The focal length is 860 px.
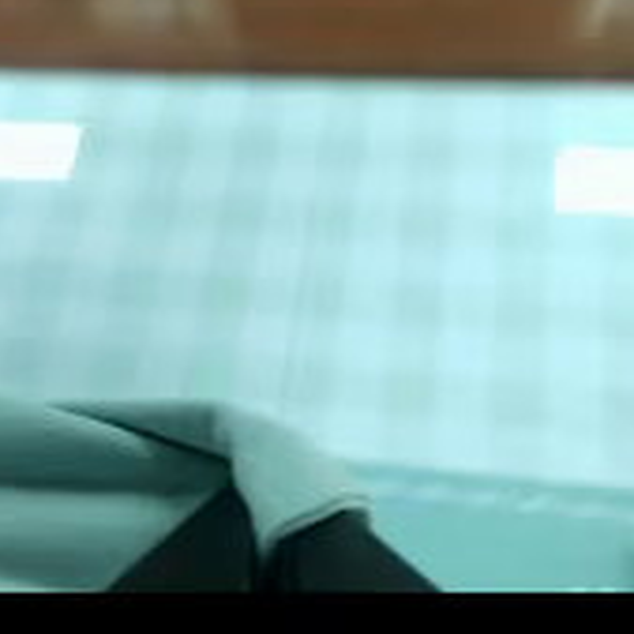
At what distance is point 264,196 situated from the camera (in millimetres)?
732

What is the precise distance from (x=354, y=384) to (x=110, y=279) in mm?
223

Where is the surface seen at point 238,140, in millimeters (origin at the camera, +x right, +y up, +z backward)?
(-69, 155, -753)

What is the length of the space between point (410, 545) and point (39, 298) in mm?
360

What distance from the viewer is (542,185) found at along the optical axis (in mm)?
705

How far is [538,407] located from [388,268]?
158 millimetres

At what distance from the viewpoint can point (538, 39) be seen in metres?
0.735

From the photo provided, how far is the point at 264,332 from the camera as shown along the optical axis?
0.680 metres

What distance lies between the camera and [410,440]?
63.1 cm

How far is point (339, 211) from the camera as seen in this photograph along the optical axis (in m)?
0.717

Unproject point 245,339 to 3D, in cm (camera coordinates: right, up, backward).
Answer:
(-5.6, -1.8, -67.8)

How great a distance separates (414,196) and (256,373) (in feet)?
0.645

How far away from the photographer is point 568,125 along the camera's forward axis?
72.4cm

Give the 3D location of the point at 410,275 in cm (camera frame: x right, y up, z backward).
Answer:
(7.4, 3.3, -68.7)

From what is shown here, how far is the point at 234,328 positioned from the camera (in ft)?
2.242

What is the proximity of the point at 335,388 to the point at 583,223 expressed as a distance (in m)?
0.234

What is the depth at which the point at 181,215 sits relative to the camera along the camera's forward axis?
2.396ft

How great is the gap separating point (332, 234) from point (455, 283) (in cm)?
10.9
